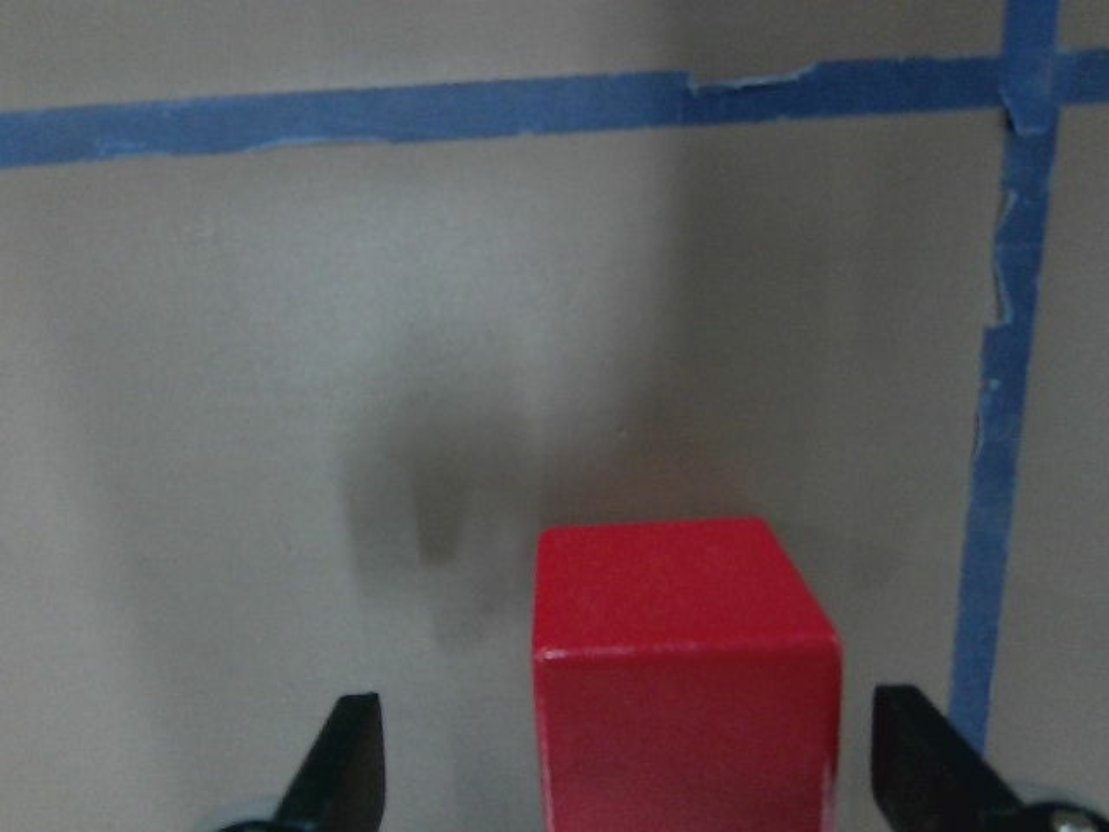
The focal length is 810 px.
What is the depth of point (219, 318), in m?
0.17
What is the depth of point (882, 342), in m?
0.17
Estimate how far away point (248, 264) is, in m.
0.17
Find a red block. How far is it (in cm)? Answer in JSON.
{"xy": [687, 650], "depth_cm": 12.9}
